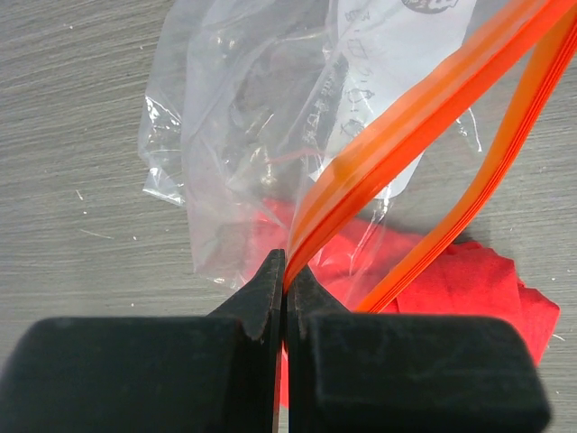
* **lens-to-spot at pixel x=355, y=48 distance:** 0.246 m.
* **estimated depth of the spot at pixel x=116, y=286:** 0.355 m.
* **distance from the spot at pixel x=552, y=347 to the spot at pixel x=355, y=48:** 0.281 m.
* **depth of the spot at pixel x=384, y=57:** 0.247 m.
* **the spot at pixel x=552, y=347 depth value:** 0.281 m.
* **Euclidean the spot at pixel x=116, y=286–the spot at pixel x=411, y=143:** 0.341 m.
* **the spot at pixel x=411, y=143 depth (from camera):** 0.101 m.
* **closer to camera (the spot at pixel x=171, y=308 vs the spot at pixel x=477, y=239):** The spot at pixel x=477, y=239.
